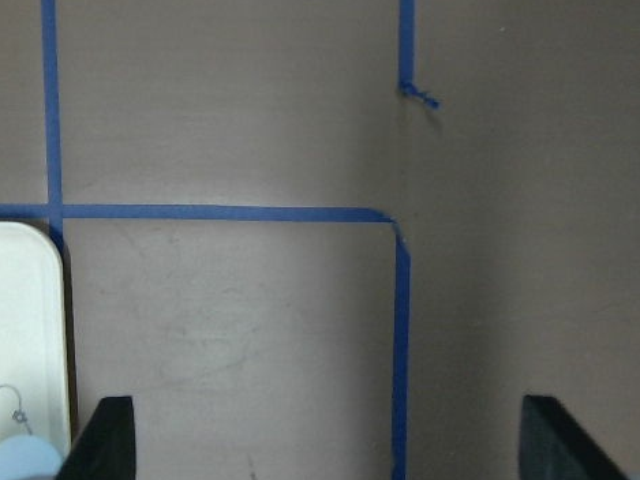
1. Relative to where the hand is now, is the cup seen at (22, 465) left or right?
left
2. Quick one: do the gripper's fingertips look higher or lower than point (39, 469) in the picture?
higher
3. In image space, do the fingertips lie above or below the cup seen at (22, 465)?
above
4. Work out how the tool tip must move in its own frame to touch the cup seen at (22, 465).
18.6 cm left; 15.6 cm down; 23.5 cm forward
